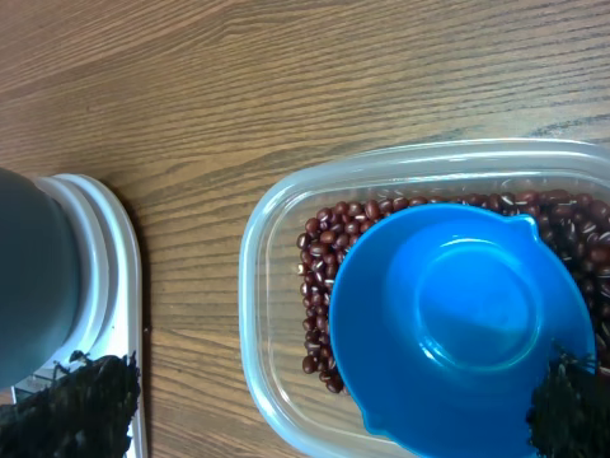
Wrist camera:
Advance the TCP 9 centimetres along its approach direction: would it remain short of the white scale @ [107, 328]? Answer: yes
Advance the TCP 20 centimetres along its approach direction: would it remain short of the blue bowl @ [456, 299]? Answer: no
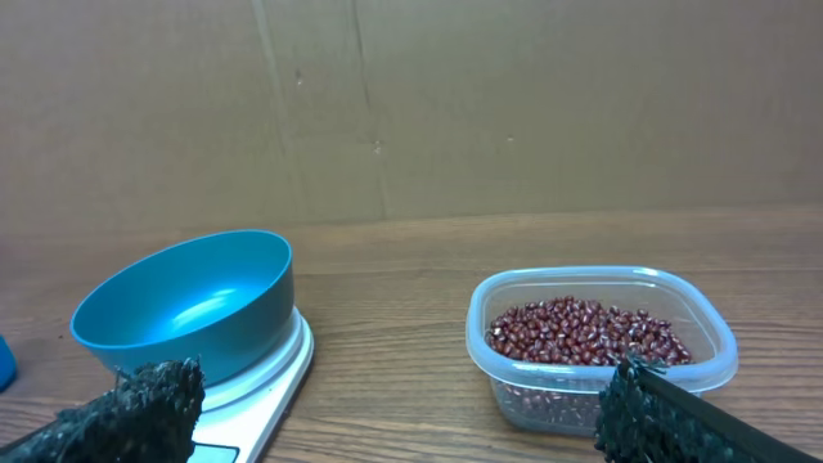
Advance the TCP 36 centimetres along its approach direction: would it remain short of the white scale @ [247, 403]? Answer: no
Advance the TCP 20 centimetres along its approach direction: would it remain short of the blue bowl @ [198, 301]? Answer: yes
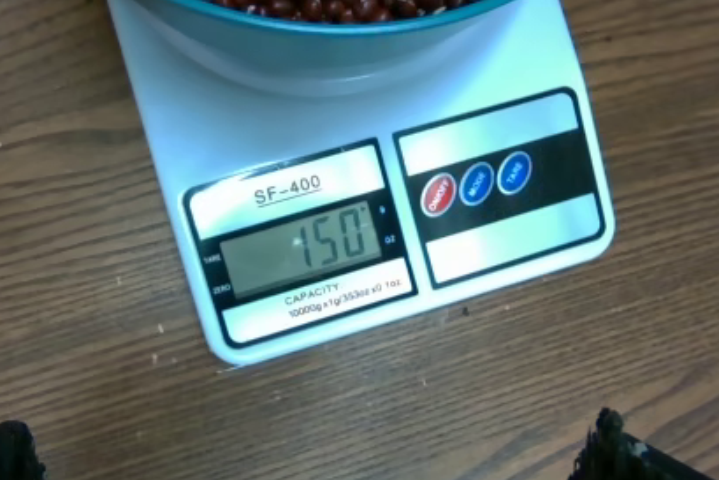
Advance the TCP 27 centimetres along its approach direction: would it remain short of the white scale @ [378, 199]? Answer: no
